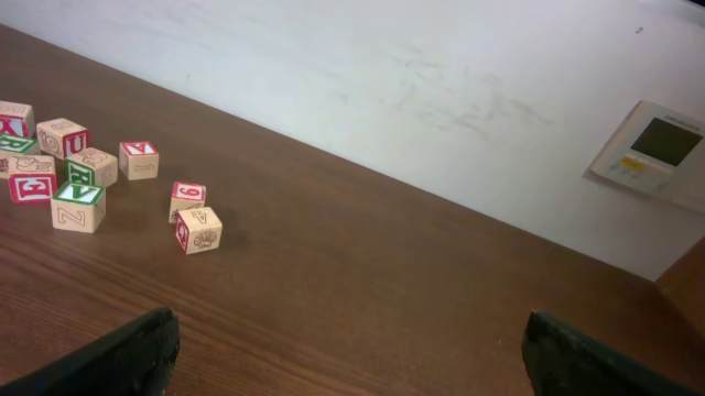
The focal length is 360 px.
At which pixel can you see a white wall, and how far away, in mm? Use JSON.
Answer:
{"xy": [441, 88], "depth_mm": 566}

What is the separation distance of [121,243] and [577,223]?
2.272ft

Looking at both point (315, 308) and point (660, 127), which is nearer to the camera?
point (315, 308)

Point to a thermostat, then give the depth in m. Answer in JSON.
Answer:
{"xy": [650, 147], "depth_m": 0.548}

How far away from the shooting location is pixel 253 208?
41.9cm

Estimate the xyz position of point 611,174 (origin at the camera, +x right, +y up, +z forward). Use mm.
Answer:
(428, 37, 577)

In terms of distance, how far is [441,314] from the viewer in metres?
0.38

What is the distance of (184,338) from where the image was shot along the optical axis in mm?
258

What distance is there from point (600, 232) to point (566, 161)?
0.16 metres

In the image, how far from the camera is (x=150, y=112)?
1.746ft

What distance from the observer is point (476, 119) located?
0.58m

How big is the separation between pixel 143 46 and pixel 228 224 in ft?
1.39

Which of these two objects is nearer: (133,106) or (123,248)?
(123,248)

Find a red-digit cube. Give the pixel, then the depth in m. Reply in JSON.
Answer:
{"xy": [190, 198], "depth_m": 0.348}

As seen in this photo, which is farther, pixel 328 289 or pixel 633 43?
pixel 633 43

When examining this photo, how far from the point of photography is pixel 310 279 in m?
0.35

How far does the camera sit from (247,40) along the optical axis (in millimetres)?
573

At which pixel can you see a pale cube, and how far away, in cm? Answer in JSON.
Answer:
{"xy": [199, 230], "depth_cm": 31.9}

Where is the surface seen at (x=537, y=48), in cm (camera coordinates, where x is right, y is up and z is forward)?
(27.5, 21.7, 52.0)

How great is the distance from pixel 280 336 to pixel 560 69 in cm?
53.5

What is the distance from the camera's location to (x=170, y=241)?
1.085ft
